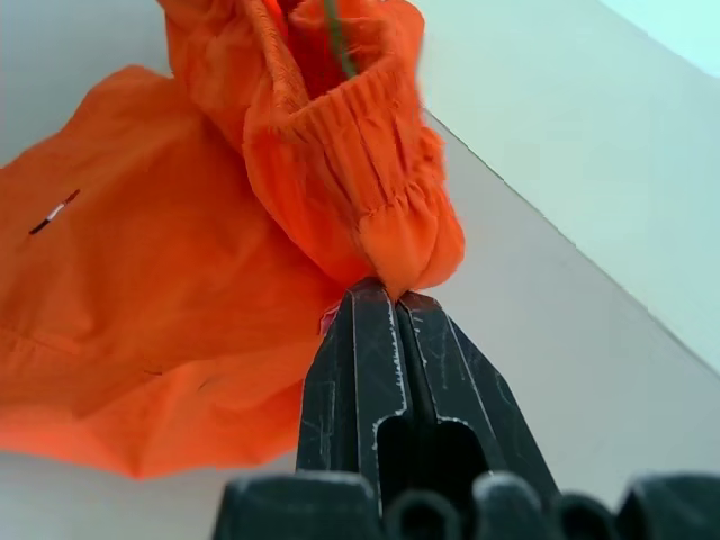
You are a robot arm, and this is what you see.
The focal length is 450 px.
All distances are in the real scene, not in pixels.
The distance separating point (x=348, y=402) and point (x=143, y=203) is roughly 201 mm.
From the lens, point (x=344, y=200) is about 85 mm away.
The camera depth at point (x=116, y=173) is 224 mm.
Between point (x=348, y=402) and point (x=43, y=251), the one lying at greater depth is point (x=43, y=251).
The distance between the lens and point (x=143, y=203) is 224 mm.
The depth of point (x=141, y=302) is 204 mm.
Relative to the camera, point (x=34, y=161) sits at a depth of 230 mm.
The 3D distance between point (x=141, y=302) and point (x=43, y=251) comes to 50 mm.
